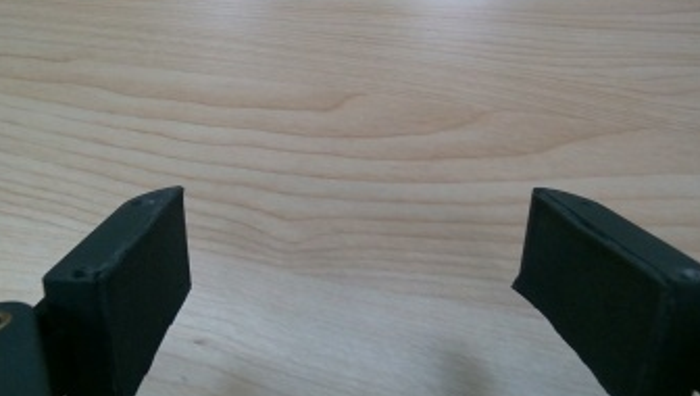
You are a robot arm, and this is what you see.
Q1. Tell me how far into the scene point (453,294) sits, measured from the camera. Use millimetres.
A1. approx. 136 mm

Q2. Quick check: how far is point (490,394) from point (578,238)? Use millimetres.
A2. approx. 60 mm

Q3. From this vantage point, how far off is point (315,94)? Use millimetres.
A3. approx. 188 mm

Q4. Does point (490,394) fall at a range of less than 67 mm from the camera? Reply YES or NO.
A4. NO

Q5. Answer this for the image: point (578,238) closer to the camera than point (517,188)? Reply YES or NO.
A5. YES

